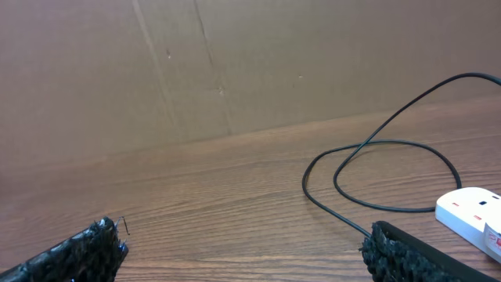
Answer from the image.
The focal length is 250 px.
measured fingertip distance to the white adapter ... 302 millimeters.
